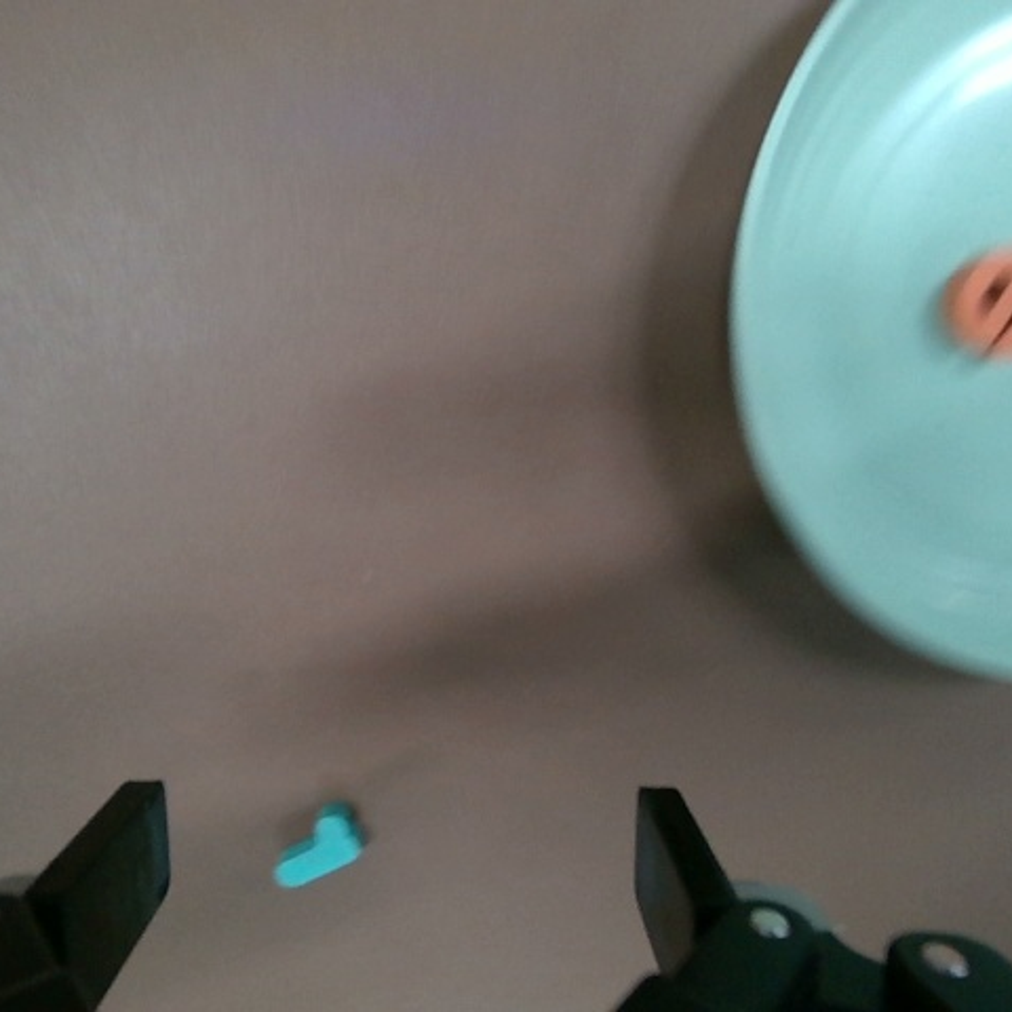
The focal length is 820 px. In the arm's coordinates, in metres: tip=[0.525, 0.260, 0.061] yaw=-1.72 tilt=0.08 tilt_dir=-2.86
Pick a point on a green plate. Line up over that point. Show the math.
Green plate: pixel (951, 485)
Going straight down, the gripper lands at: (414, 676)
Offset right in the picture ≈ 0.147 m
Offset up in the picture ≈ 0.052 m
Picture right, in the arm's axes = (cos(yaw), sin(yaw)) = (cos(-1.72), sin(-1.72)) = (-0.149, -0.989)
Picture up, in the arm's axes = (-sin(yaw), cos(yaw)) = (0.989, -0.149)
Move = offset right · picture right + offset up · picture up = 0.147 · (-0.149, -0.989) + 0.052 · (0.989, -0.149) = (0.030, -0.153) m
New position = tip + move = (0.525, 0.260) + (0.030, -0.153) = (0.555, 0.107) m
Distance to move = √(0.030² + (-0.153)²) = 0.156 m
Already lined up (within 0.02 m)? 0.156 ≥ 0.02, so no
